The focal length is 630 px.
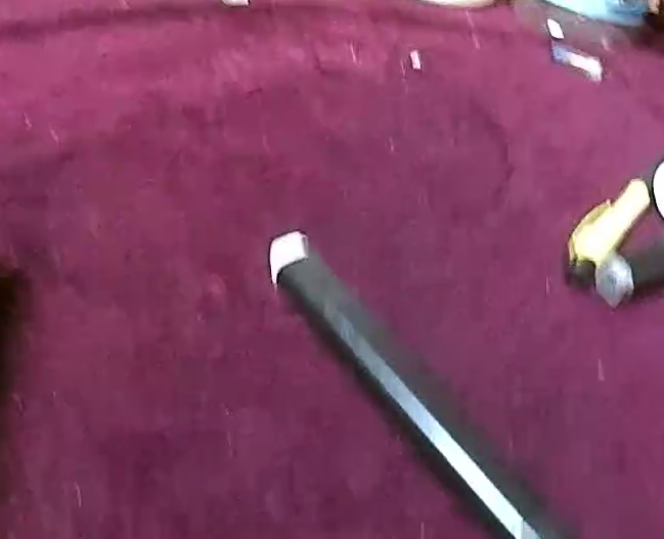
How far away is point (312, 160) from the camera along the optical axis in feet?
0.829

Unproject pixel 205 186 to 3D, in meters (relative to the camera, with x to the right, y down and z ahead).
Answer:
(-0.048, -0.033, 0.235)

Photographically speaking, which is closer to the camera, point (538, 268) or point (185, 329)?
point (185, 329)

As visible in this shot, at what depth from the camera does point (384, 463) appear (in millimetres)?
154

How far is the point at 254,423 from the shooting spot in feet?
0.526

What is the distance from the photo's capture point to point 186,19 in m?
0.360

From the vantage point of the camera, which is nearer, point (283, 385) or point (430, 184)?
point (283, 385)

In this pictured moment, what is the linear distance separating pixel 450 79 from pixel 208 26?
14.5cm

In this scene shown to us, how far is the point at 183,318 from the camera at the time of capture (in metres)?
0.186

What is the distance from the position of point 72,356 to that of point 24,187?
97 millimetres

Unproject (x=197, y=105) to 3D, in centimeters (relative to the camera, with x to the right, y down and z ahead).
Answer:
(-6.2, -7.7, 28.1)

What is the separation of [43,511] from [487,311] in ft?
0.475

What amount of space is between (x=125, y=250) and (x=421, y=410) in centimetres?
11.5

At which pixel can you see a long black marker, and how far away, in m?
(448, 438), 0.149 m

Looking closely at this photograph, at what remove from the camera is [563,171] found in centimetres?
26.8

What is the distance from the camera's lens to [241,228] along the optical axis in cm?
21.8

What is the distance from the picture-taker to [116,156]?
248mm

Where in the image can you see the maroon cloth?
(213, 149)

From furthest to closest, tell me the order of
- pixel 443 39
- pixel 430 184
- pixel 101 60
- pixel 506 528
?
pixel 443 39 > pixel 101 60 > pixel 430 184 > pixel 506 528
